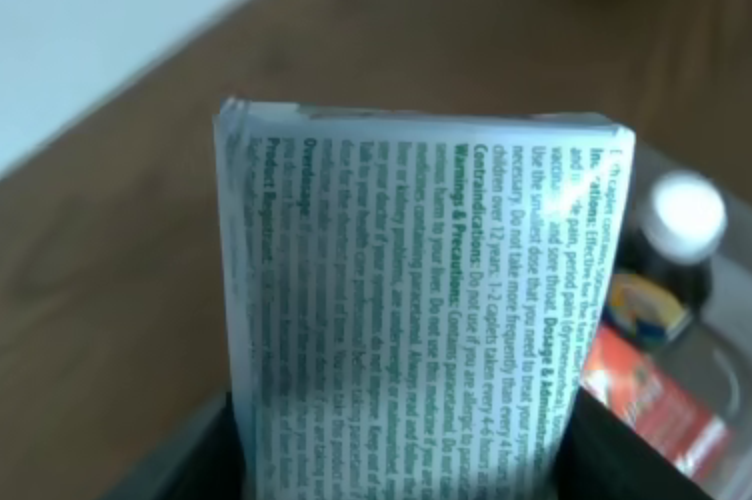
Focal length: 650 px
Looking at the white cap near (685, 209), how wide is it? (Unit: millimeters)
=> I'd say 32 millimeters.
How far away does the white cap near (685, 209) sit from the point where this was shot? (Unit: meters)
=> About 0.267 meters.
